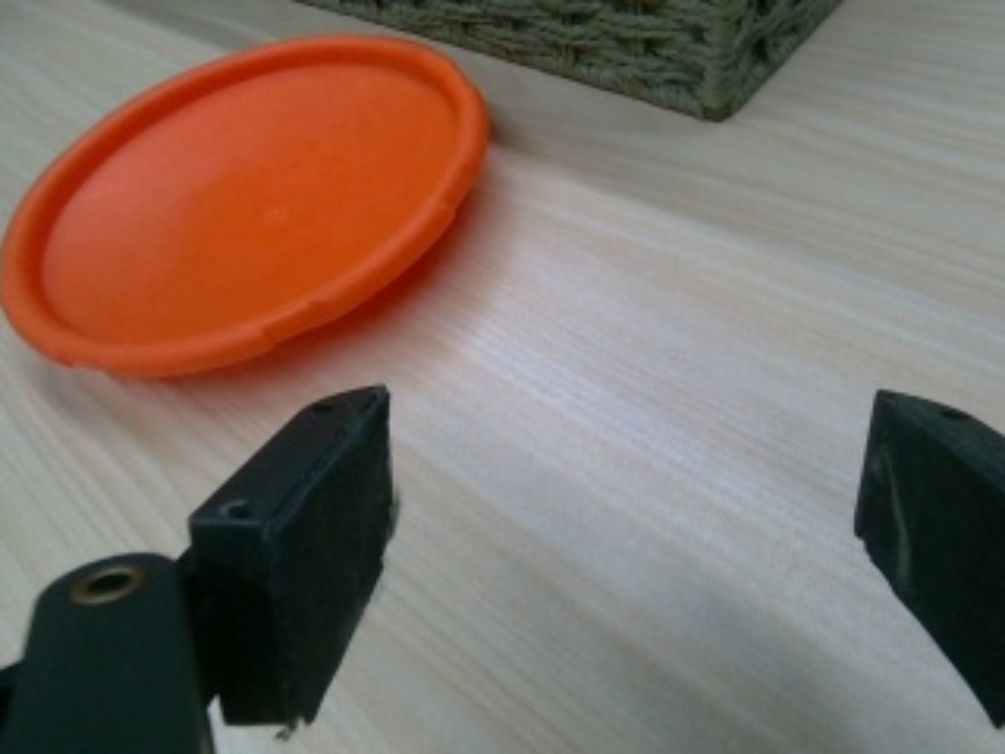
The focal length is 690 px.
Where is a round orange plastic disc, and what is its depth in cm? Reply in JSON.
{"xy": [262, 190], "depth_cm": 22.4}
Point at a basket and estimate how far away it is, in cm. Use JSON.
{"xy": [683, 54], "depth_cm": 20.5}
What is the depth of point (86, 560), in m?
0.16
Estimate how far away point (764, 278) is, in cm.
17.7
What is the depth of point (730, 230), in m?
0.19
